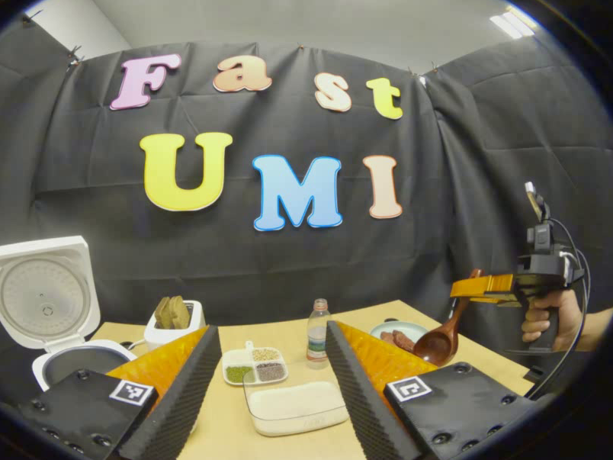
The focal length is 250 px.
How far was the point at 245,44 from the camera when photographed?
80.8cm

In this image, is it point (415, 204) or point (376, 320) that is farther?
point (415, 204)

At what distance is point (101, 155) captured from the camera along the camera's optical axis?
0.647m

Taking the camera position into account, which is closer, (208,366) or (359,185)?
(208,366)

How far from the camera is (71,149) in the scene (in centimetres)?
57.5

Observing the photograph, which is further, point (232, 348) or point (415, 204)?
point (415, 204)

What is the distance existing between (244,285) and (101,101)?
1117mm

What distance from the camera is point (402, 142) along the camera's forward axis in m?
0.995

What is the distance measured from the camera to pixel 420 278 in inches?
41.06

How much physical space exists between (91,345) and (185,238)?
1.950ft

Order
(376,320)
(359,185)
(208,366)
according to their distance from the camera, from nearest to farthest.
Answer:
(208,366) < (376,320) < (359,185)

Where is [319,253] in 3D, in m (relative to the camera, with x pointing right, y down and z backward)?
(0.053, 0.109, -0.984)

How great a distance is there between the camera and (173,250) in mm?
799

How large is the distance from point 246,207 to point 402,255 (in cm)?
72.2

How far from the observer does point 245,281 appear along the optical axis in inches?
35.74

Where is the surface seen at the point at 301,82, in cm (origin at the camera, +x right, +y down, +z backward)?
(0.8, -73.6, -89.6)

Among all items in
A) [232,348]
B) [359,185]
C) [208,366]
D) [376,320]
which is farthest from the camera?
[359,185]

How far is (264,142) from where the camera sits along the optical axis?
88.8 cm

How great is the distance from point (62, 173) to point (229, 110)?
76.2 centimetres

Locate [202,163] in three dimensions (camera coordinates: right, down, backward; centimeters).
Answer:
(-38.8, -28.8, -82.9)

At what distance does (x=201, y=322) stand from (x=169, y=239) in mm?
420

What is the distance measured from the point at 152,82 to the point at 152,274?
36.50 inches

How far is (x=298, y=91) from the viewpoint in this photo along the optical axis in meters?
0.898
